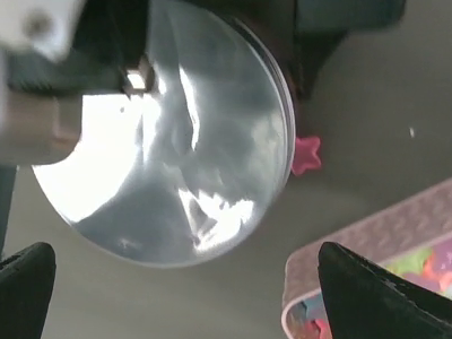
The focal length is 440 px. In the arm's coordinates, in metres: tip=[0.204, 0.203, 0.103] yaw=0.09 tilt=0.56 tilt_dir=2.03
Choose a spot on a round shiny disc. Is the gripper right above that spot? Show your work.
Round shiny disc: at (175, 172)
Where the gripper would land: (185, 255)
Error right in the image ≈ -0.001 m
Error up in the image ≈ 0.031 m
Image right, in the arm's axes = (cos(yaw), sin(yaw)) = (cos(0.09), sin(0.09)) = (0.996, 0.090)
Image up, in the arm's axes = (-sin(yaw), cos(yaw)) = (-0.090, 0.996)
Move = error right × image right + error up × image up = -0.001 × (0.996, 0.090) + 0.031 × (-0.090, 0.996) = (-0.004, 0.031) m
Goal = tip + move = (0.204, 0.203) + (-0.004, 0.031) = (0.200, 0.234) m
Length of the move = √((-0.004)² + 0.031²) = 0.031 m
Lined up (within 0.02 m)? 0.031 ≥ 0.02, so no
